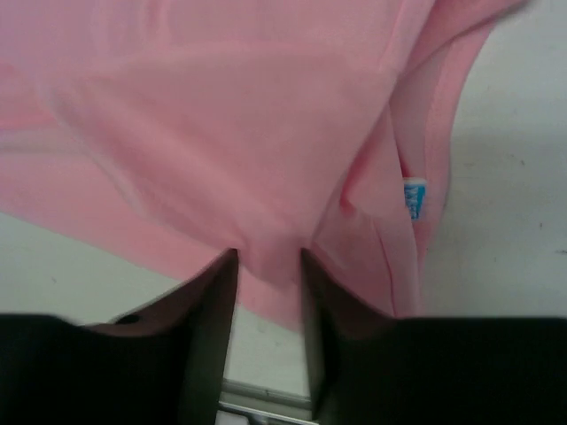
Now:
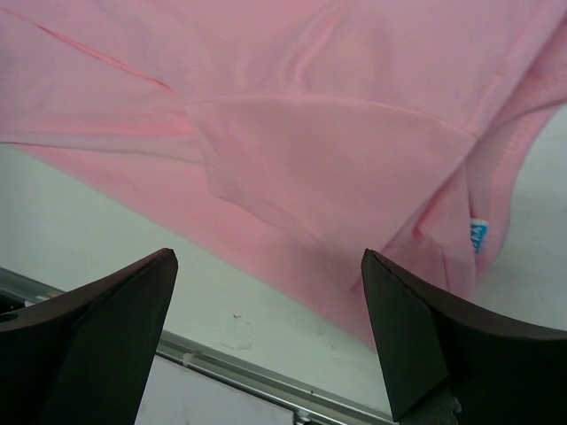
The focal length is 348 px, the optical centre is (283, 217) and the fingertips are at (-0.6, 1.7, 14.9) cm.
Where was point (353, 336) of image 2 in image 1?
[291, 330]
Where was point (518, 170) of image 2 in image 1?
[454, 111]
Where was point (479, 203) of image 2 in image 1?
[413, 158]
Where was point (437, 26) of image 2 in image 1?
out of view
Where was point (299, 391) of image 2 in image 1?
[255, 393]
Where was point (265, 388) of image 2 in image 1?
[222, 396]
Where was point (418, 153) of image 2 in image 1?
[332, 106]
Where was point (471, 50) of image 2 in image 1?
out of view
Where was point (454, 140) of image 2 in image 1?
[369, 81]
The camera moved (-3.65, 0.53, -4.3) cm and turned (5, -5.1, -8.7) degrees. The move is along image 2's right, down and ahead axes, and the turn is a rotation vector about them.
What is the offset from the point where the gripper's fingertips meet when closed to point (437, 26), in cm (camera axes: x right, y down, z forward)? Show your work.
Match in image 1: out of view, so can't triangulate
Depth ≈ 19.1 cm
Right of the camera ≈ 8.5 cm
Down from the camera ≈ -10.7 cm
From the fingertips = (right, down, depth) - fingertips = (8.5, -10.7, 19.1) - (-0.6, 1.7, 14.9) = (9.1, -12.4, 4.2) cm
Between the fingers? no
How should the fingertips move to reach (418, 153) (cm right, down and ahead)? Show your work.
Match in image 1: (332, 106)
Lens distortion: small
Corrected for the turn = (332, 106) rotated by (-5, 5.1, 8.7) degrees = (376, 148)
Disparity in x = 376 - 418 = -42 px
Pixels from centre = 376 - 283 = 93 px
Depth = (focal length × move right - pixels from centre × move ahead) / disparity = (348 × (-3.65) - 93 × (-4.3)) / (-42) = (-1270.2 - (-399.9)) / (-42) = -870.3 / (-42) = 20.7 cm
Right of the camera = (x - centre x) × depth / focal length = (418 - 283) × 20.7 / 348 = 8.0 cm
Down from the camera = (y - centre y) × depth / focal length = (153 - 217) × 20.7 / 348 = -3.8 cm
From the fingertips = (right, down, depth) - fingertips = (8.0, -3.8, 20.7) - (-0.6, 1.7, 14.9) = (8.6, -5.5, 5.8) cm
Between the fingers? no
